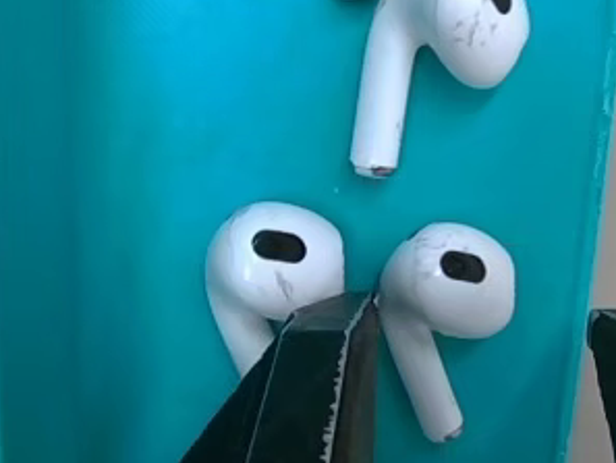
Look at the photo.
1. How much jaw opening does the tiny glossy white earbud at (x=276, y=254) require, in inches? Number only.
0.7
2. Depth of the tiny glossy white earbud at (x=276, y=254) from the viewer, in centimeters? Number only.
9.6
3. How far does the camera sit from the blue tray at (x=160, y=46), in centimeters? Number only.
9.7
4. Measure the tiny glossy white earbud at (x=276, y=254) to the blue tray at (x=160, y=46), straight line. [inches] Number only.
1.1
